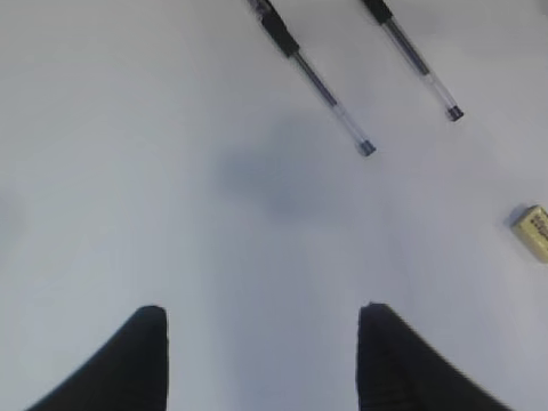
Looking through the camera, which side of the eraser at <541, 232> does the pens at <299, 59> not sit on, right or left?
right
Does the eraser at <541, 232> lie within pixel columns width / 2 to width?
yes
